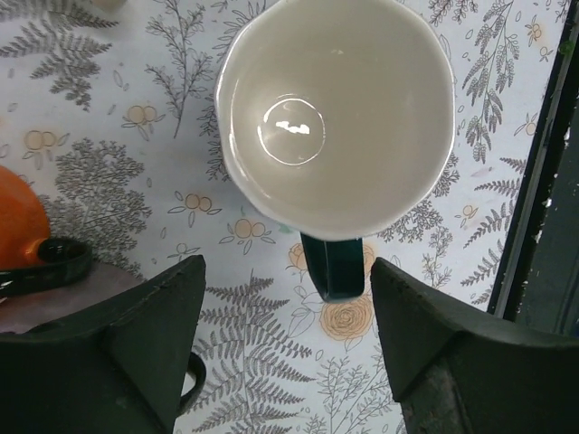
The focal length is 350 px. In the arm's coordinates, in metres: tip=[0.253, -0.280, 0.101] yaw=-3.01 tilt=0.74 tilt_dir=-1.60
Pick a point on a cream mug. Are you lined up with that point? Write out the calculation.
Cream mug: pixel (308, 142)
Going straight down, the gripper lands at: (268, 230)
Gap right in the picture ≈ 0.025 m
Gap up in the picture ≈ 0.058 m
Picture right, in the arm's axes = (cos(yaw), sin(yaw)) = (cos(-3.01), sin(-3.01)) = (-0.991, -0.131)
Picture up, in the arm's axes = (-sin(yaw), cos(yaw)) = (0.131, -0.991)
Move = gap right · picture right + gap up · picture up = 0.025 · (-0.991, -0.131) + 0.058 · (0.131, -0.991) = (-0.017, -0.061) m
Goal = tip + move = (0.253, -0.280) + (-0.017, -0.061) = (0.236, -0.341) m
Distance to move = √((-0.017)² + (-0.061)²) = 0.063 m
Lined up (within 0.02 m)? 0.063 ≥ 0.02, so no
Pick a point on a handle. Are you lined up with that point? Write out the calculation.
Handle: pixel (335, 262)
Going straight down, the gripper lands at: (268, 230)
Gap right in the picture ≈ 0.018 m
Gap up in the picture ≈ 0.005 m, after correcting for the viewing angle (in raw pixels, the point is below the landing spot)
Picture right, in the arm's axes = (cos(yaw), sin(yaw)) = (cos(-3.01), sin(-3.01)) = (-0.991, -0.131)
Picture up, in the arm's axes = (-sin(yaw), cos(yaw)) = (0.131, -0.991)
Move = gap right · picture right + gap up · picture up = 0.018 · (-0.991, -0.131) + 0.005 · (0.131, -0.991) = (-0.017, -0.007) m
Goal = tip + move = (0.253, -0.280) + (-0.017, -0.007) = (0.236, -0.287) m
Distance to move = √((-0.017)² + (-0.007)²) = 0.018 m
Lined up (within 0.02 m)? 0.018 < 0.02, so yes
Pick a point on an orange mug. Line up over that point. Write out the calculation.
Orange mug: pixel (42, 255)
Going straight down, the gripper lands at: (268, 230)
Gap right in the picture ≈ -0.128 m
Gap up in the picture ≈ -0.008 m
Picture right, in the arm's axes = (cos(yaw), sin(yaw)) = (cos(-3.01), sin(-3.01)) = (-0.991, -0.131)
Picture up, in the arm's axes = (-sin(yaw), cos(yaw)) = (0.131, -0.991)
Move = gap right · picture right + gap up · picture up = -0.128 · (-0.991, -0.131) + (-0.008) · (0.131, -0.991) = (0.126, 0.025) m
Goal = tip + move = (0.253, -0.280) + (0.126, 0.025) = (0.379, -0.255) m
Distance to move = √(0.126² + 0.025²) = 0.128 m
Lined up to begin with (within 0.02 m)? 0.128 ≥ 0.02, so no
